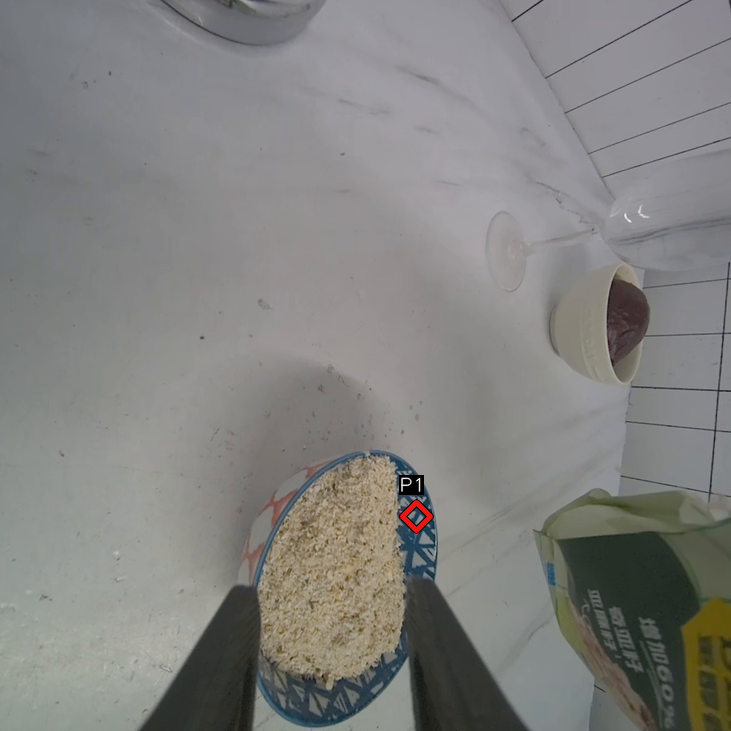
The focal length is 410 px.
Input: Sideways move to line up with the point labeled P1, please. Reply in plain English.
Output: The lateral offset of the point labeled P1 from the gripper fingertips is 60 millimetres to the right.
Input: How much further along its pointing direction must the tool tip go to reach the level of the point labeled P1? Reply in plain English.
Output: The gripper's remaining advance to be level with the point labeled P1 is 108 millimetres.
